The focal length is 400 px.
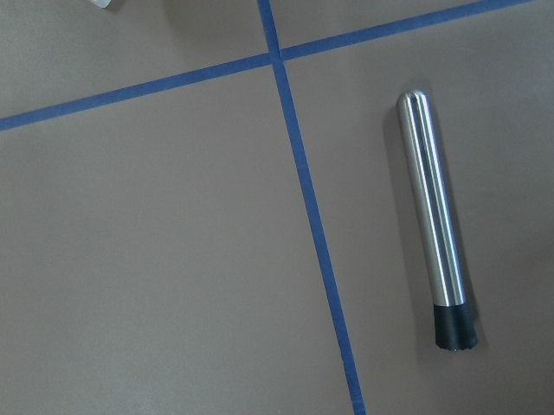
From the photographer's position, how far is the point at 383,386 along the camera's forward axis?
13.63 inches

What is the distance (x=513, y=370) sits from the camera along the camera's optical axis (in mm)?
344

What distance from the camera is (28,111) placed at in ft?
1.106

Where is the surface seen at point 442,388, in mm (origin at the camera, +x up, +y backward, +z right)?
(-154, -346, 142)

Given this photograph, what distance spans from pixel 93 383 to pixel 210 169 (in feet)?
0.699

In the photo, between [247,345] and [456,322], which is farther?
[247,345]

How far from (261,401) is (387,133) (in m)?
0.253

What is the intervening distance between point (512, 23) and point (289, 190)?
22.9 centimetres

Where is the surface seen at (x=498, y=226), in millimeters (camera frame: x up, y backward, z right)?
(-14, -338, 186)

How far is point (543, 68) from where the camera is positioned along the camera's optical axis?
0.331 meters

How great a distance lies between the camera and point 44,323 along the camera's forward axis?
0.347 metres

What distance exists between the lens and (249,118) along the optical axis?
336 mm

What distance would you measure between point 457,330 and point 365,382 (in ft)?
0.292

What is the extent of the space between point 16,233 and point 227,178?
0.187 meters

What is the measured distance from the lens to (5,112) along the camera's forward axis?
33.7 centimetres

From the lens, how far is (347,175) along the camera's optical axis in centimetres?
33.7

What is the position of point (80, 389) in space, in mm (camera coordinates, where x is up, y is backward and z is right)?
(-157, -349, -172)

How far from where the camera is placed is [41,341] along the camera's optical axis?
1.140ft

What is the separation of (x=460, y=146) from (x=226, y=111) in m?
0.197
